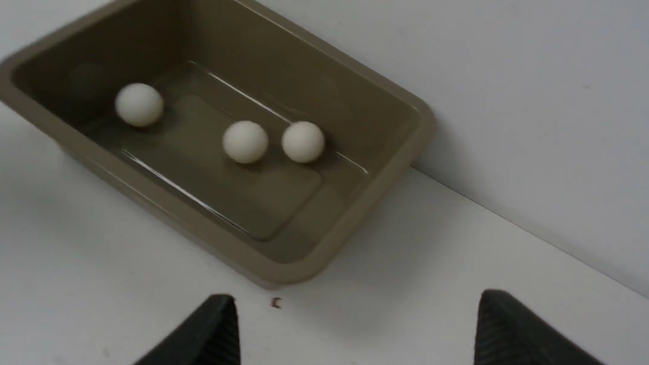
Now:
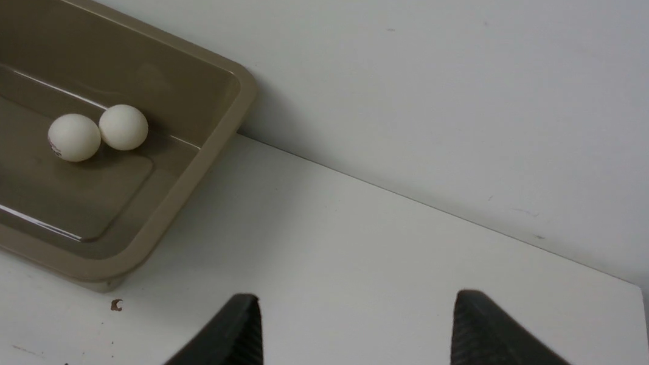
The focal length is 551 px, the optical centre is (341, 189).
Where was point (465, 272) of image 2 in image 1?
[618, 344]
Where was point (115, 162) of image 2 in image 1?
[292, 173]
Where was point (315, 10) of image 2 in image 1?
[508, 57]
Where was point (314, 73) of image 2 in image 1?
[492, 116]
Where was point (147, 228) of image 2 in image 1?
[325, 242]
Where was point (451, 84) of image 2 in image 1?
[639, 147]
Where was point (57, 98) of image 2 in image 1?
[251, 108]
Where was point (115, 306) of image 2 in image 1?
[274, 304]
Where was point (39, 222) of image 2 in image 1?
[223, 217]
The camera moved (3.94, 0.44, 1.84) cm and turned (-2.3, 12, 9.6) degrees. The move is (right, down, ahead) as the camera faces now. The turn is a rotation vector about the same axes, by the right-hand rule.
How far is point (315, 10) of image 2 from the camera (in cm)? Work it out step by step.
Match in image 1: (508, 57)
Lens distortion: small
Without the rotation = (508, 57) rotated by (2.3, -12, -9.6) degrees = (364, 23)
Shift in x = 364 - 315 = 49 px
Pixels from centre = 364 - 341 = 23 px
Depth = (focal length * move right - pixels from centre * move ahead) / shift = (551 * 3.94 - 23 * 1.84) / 49 = (2170.94 - 42.32) / 49 = 2128.62 / 49 = 43.4 cm
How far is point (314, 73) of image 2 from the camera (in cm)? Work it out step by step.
Match in image 1: (492, 116)
Lens distortion: small
Without the rotation = (492, 116) rotated by (2.3, -12, -9.6) degrees = (359, 82)
Shift in x = 359 - 314 = 45 px
Pixels from centre = 359 - 341 = 18 px
Depth = (focal length * move right - pixels from centre * move ahead) / shift = (551 * 3.94 - 18 * 1.84) / 45 = (2170.94 - 33.12) / 45 = 2137.82 / 45 = 47.5 cm
